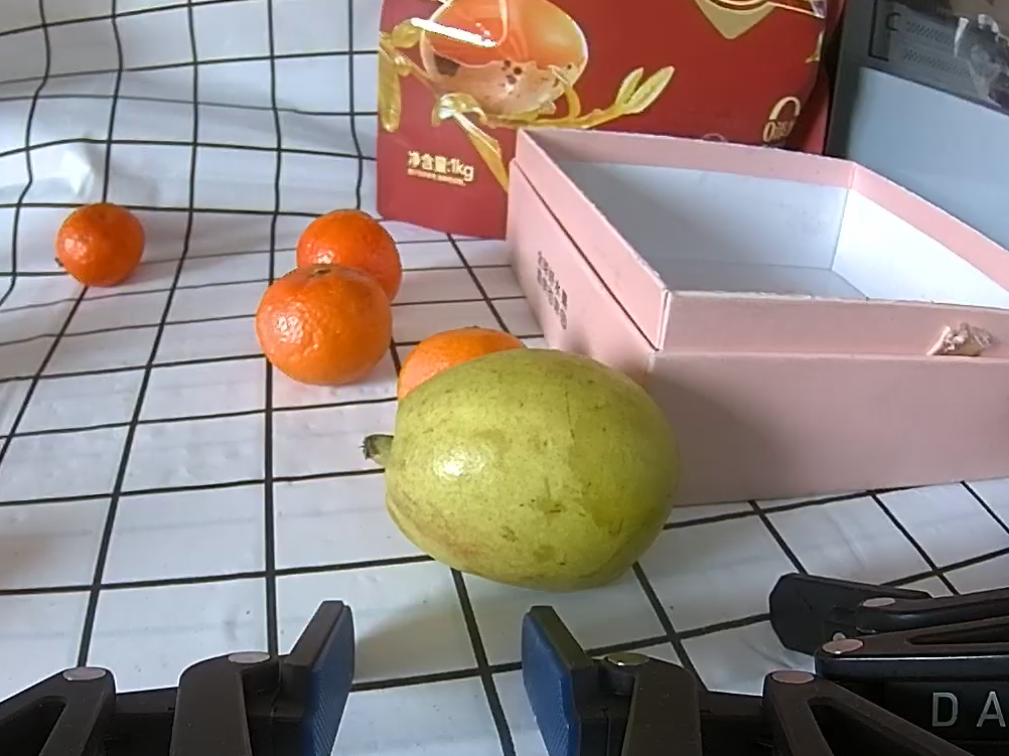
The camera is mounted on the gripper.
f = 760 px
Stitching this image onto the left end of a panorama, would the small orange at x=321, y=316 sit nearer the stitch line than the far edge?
no

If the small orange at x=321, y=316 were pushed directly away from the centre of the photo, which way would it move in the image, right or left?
left

